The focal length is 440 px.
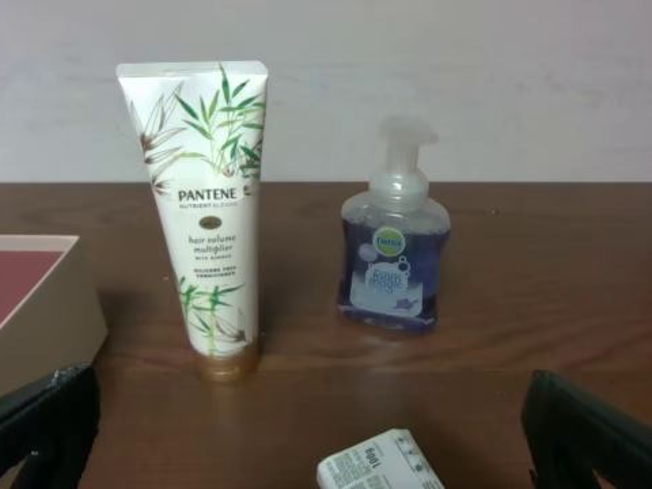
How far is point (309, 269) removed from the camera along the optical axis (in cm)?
43.3

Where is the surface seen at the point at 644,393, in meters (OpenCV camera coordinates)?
(0.221, 0.103, 0.315)

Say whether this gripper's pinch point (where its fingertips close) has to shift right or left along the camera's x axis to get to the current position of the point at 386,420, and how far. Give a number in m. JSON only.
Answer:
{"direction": "right", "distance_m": 0.044}

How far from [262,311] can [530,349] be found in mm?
216

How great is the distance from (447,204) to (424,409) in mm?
324

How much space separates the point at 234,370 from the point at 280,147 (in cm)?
35.2

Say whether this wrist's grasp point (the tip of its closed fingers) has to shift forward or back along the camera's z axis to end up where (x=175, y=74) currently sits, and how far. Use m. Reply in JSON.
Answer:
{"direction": "forward", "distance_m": 0.126}

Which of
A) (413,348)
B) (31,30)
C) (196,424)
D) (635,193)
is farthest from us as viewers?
(635,193)

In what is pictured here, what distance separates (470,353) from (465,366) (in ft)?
0.049

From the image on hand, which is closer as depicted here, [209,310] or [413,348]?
[209,310]

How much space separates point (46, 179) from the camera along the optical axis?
603 mm

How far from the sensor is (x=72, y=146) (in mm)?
577

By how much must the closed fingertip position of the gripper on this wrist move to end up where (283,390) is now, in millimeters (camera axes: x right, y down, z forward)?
(-25, 67, 210)

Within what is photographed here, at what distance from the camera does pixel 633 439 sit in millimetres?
69

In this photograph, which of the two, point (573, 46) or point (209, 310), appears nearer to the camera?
point (209, 310)

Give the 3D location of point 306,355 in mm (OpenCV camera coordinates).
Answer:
(-15, 84, 335)

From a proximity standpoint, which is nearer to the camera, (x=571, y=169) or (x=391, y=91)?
(x=391, y=91)

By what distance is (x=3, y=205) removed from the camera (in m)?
0.536

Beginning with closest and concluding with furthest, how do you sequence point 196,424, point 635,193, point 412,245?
point 196,424, point 412,245, point 635,193

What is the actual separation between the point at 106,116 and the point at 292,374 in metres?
0.439

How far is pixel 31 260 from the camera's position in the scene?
11.98 inches

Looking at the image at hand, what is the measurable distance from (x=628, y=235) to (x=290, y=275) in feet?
1.259

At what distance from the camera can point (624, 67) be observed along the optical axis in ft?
1.761

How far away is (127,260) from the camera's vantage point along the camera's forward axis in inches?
17.27

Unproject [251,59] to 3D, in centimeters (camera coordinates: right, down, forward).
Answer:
(-8.9, -22.3, 52.4)

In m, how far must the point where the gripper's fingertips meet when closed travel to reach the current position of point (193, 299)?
0.199

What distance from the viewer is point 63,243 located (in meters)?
0.301
